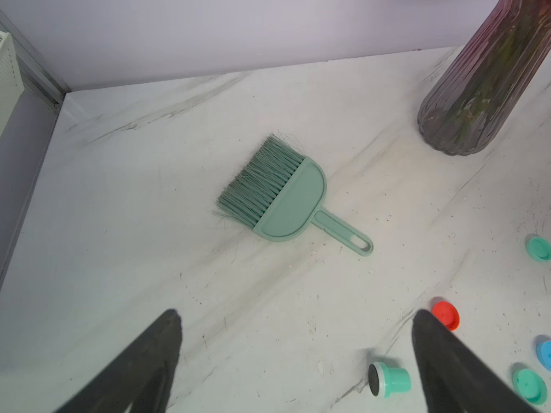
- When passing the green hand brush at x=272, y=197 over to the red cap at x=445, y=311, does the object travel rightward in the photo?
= yes
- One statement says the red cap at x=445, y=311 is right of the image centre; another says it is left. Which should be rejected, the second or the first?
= the second
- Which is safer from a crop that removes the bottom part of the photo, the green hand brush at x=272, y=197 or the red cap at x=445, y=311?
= the green hand brush
